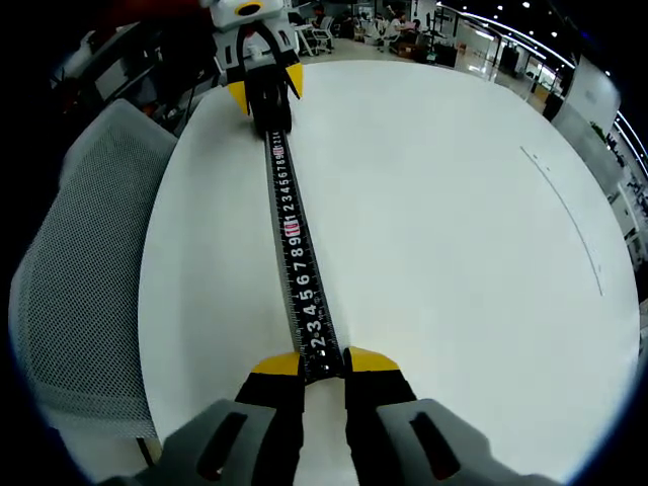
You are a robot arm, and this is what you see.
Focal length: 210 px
what depth is the point at (168, 178) at
Options: 22 cm | 8 cm | 11 cm | 16 cm
22 cm
How far does the point at (281, 321) lie from the point of view of this shot?
Options: 2 cm | 8 cm | 14 cm | 4 cm
14 cm
From the camera, how far is the point at (354, 231)?
Options: 17 cm | 9 cm
17 cm
How far is the point at (260, 313) from where the picture was taken?
Options: 21 cm | 14 cm
14 cm
Going by depth from the camera, is the point at (331, 112) the nearer one relative to the point at (177, 310)?
Options: No | Yes
No
the camera and the point at (213, 148) more than 10 cm apart?
Options: Yes | No
Yes
